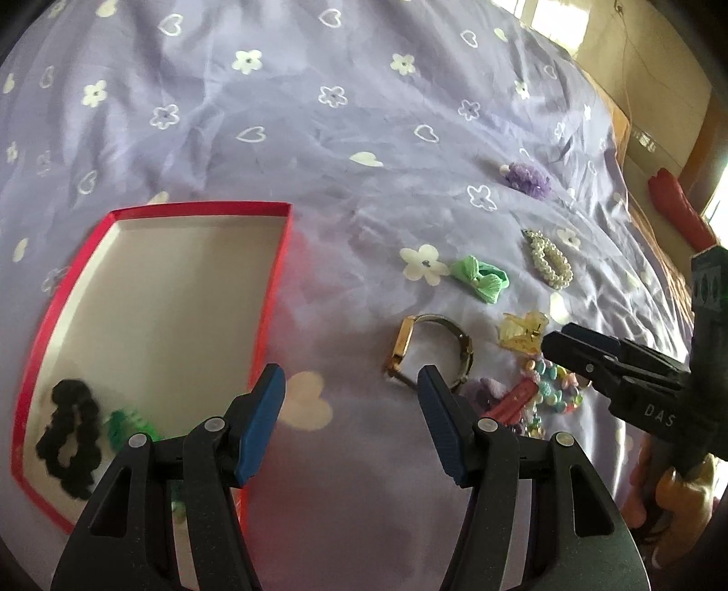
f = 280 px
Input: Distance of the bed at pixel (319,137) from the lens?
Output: About 30.2 cm.
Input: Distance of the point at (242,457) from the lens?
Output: About 6.6 cm.
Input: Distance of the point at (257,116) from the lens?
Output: About 30.3 cm.
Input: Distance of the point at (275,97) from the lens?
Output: About 31.1 cm.
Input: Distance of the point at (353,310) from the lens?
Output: About 19.8 cm.
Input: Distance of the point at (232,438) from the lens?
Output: About 7.0 cm.
